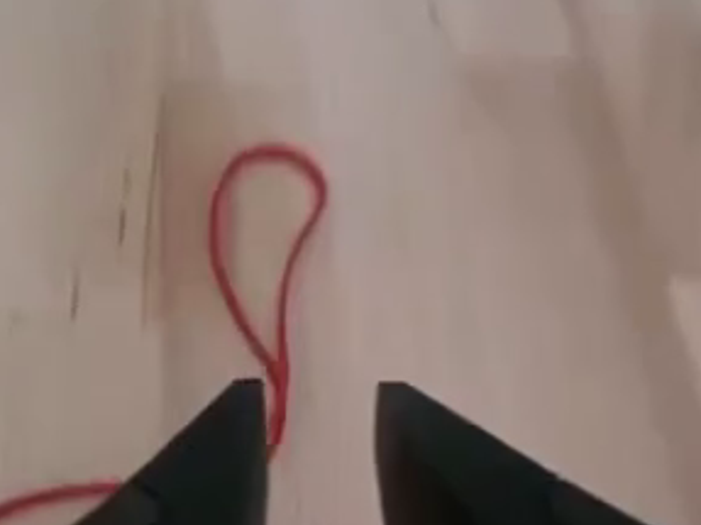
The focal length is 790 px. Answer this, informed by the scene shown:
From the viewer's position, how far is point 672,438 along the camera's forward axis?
0.676ft

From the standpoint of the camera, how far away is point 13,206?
0.192 meters

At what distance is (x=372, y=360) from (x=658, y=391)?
75mm

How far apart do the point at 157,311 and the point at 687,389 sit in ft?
0.450

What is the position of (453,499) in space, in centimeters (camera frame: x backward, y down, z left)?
(-7.5, 2.2, -0.9)

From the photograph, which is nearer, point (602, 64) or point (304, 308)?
point (304, 308)

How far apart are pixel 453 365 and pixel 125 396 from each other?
8.1 cm

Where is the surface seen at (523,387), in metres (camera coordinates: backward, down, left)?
(-0.203, 0.031, -0.042)

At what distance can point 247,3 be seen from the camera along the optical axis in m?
0.245

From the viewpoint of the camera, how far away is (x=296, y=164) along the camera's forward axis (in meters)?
0.220

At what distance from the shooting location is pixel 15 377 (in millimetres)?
171

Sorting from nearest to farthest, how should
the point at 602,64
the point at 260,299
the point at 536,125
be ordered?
the point at 260,299
the point at 536,125
the point at 602,64

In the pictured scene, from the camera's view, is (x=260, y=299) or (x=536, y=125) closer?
(x=260, y=299)

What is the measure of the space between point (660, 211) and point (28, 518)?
0.191 m

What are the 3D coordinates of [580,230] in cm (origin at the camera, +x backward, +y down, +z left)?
(-23.2, -0.9, -6.3)

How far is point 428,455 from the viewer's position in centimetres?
8.2

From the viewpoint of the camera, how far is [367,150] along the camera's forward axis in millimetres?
228

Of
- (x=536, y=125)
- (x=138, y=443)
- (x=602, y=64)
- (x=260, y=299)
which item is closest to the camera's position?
(x=138, y=443)

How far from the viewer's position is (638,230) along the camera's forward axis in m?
0.237

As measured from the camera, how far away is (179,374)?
182 millimetres

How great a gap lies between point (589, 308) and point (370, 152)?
73 millimetres

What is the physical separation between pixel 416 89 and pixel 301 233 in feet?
0.214
